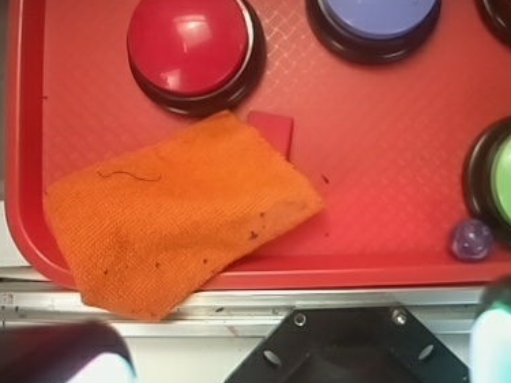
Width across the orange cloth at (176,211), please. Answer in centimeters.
9 centimeters
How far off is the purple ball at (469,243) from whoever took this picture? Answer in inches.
11 inches
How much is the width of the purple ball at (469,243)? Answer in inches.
1 inch
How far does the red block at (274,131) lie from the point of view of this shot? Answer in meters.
0.28 meters
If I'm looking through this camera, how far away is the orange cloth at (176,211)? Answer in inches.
10 inches
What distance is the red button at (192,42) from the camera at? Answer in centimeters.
26 centimeters
